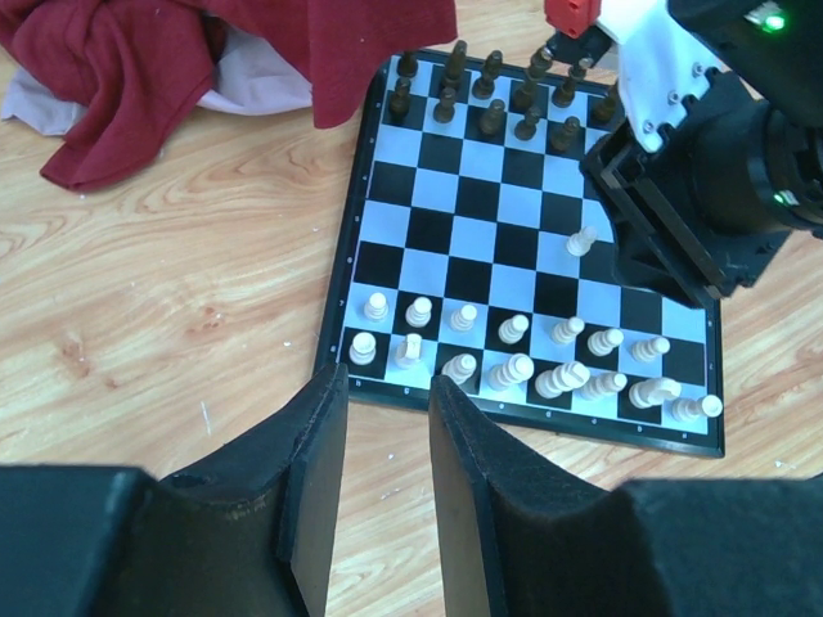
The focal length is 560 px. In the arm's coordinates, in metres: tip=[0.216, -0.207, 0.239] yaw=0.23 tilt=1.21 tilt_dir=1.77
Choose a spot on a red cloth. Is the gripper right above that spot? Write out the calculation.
Red cloth: pixel (116, 52)
Where the gripper would land: (356, 455)
Error right in the image ≈ -0.161 m
Error up in the image ≈ 0.229 m
Image right, in the arm's axes = (cos(yaw), sin(yaw)) = (cos(0.23), sin(0.23)) = (0.974, 0.228)
Image up, in the arm's axes = (-sin(yaw), cos(yaw)) = (-0.228, 0.974)
Move = error right × image right + error up × image up = -0.161 × (0.974, 0.228) + 0.229 × (-0.228, 0.974) = (-0.209, 0.186) m
Goal = tip + move = (0.216, -0.207) + (-0.209, 0.186) = (0.007, -0.021) m
Distance to move = √((-0.209)² + 0.186²) = 0.280 m
Lined up (within 0.02 m)? 0.280 ≥ 0.02, so no
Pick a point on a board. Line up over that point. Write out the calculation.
Board: pixel (468, 202)
Where the gripper would land: (356, 455)
Error right in the image ≈ 0.074 m
Error up in the image ≈ 0.179 m
Image right, in the arm's axes = (cos(yaw), sin(yaw)) = (cos(0.23), sin(0.23)) = (0.974, 0.228)
Image up, in the arm's axes = (-sin(yaw), cos(yaw)) = (-0.228, 0.974)
Move = error right × image right + error up × image up = 0.074 × (0.974, 0.228) + 0.179 × (-0.228, 0.974) = (0.031, 0.191) m
Goal = tip + move = (0.216, -0.207) + (0.031, 0.191) = (0.247, -0.016) m
Distance to move = √(0.031² + 0.191²) = 0.193 m
Lined up to begin with (within 0.02 m)? 0.193 ≥ 0.02, so no
